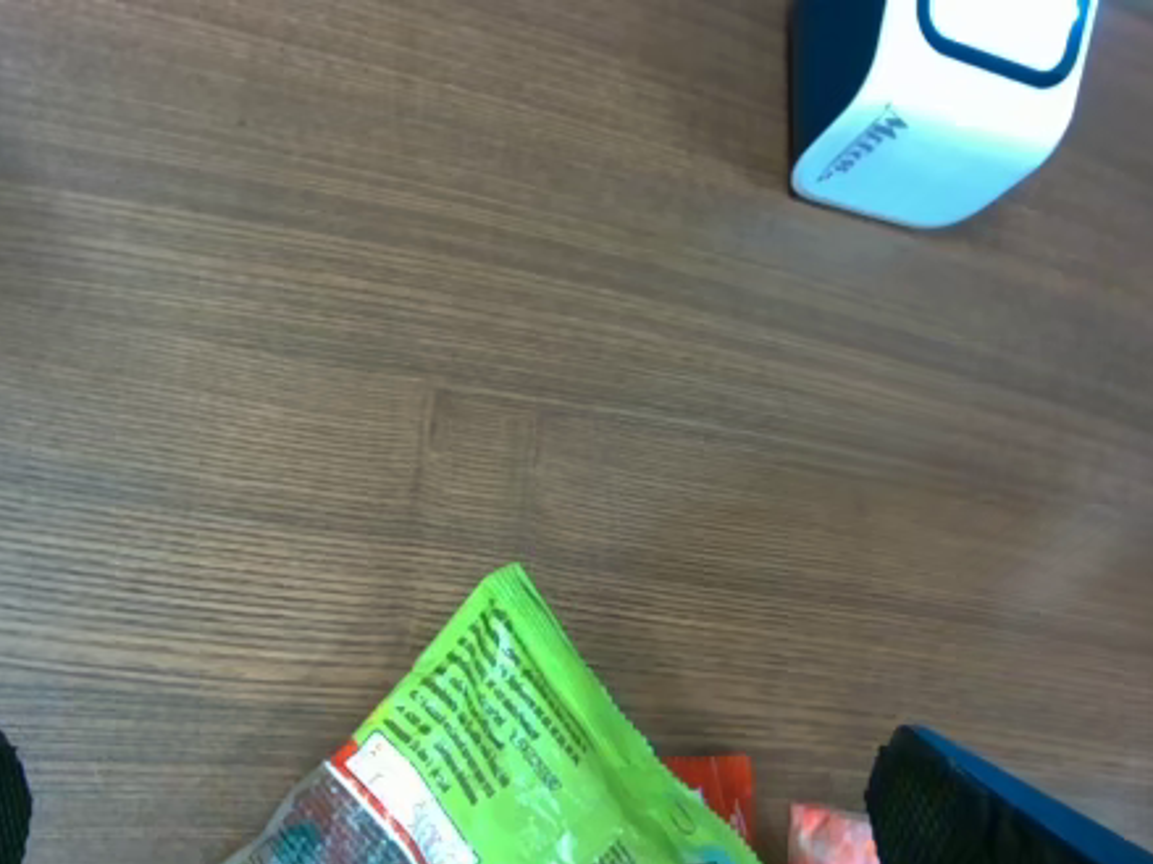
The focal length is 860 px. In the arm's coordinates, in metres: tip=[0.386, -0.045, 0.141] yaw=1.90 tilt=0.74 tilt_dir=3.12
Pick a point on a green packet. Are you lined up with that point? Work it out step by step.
Green packet: at (495, 825)
Spot straight below the gripper: (284, 716)
Offset right in the image ≈ 0.054 m
Offset up in the image ≈ -0.027 m
Image right, in the arm's axes = (cos(yaw), sin(yaw)) = (cos(1.90), sin(1.90)) = (-0.323, 0.946)
Image up, in the arm's axes = (-sin(yaw), cos(yaw)) = (-0.946, -0.323)
Move = offset right * image right + offset up * image up = 0.054 * (-0.323, 0.946) + (-0.027) * (-0.946, -0.323) = (0.008, 0.060) m
Target = tip + move = (0.386, -0.045) + (0.008, 0.060) = (0.394, 0.015) m
Distance to move = sqrt(0.008^2 + 0.060^2) = 0.061 m
Lined up (within 0.02 m)? 0.061 >= 0.02, so no
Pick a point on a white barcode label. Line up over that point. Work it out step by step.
White barcode label: at (379, 765)
Spot straight below the gripper: (284, 716)
Offset right in the image ≈ 0.021 m
Offset up in the image ≈ -0.010 m
Image right, in the arm's axes = (cos(yaw), sin(yaw)) = (cos(1.90), sin(1.90)) = (-0.323, 0.946)
Image up, in the arm's axes = (-sin(yaw), cos(yaw)) = (-0.946, -0.323)
Move = offset right * image right + offset up * image up = 0.021 * (-0.323, 0.946) + (-0.010) * (-0.946, -0.323) = (0.003, 0.023) m
Target = tip + move = (0.386, -0.045) + (0.003, 0.023) = (0.389, -0.022) m
Distance to move = sqrt(0.003^2 + 0.023^2) = 0.023 m
Lined up already (within 0.02 m)? 0.023 >= 0.02, so no
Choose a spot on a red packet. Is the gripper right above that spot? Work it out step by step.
Red packet: at (718, 776)
Spot straight below the gripper: (284, 716)
Offset right in the image ≈ 0.137 m
Offset up in the image ≈ -0.018 m
Image right, in the arm's axes = (cos(yaw), sin(yaw)) = (cos(1.90), sin(1.90)) = (-0.323, 0.946)
Image up, in the arm's axes = (-sin(yaw), cos(yaw)) = (-0.946, -0.323)
Move = offset right * image right + offset up * image up = 0.137 * (-0.323, 0.946) + (-0.018) * (-0.946, -0.323) = (-0.027, 0.135) m
Target = tip + move = (0.386, -0.045) + (-0.027, 0.135) = (0.359, 0.090) m
Distance to move = sqrt((-0.027)^2 + 0.135^2) = 0.138 m
Lined up (within 0.02 m)? 0.138 >= 0.02, so no
